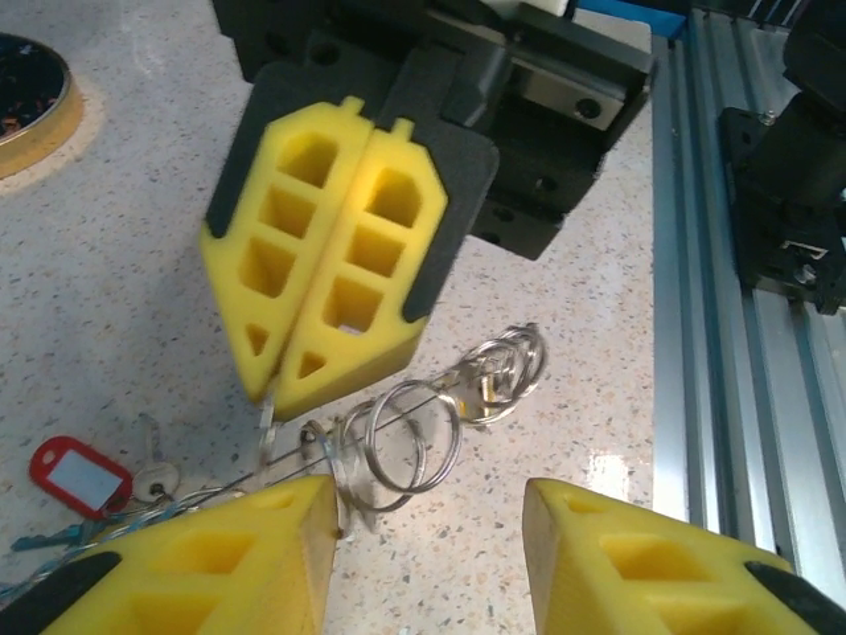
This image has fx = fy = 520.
**Question:** How far away from the viewer does the red-tagged metal key sit? Round it.
**Answer:** 8 inches

**Question:** Does the end effector have to travel left to line up with the red-tagged metal key? Reply YES or NO.
**Answer:** YES

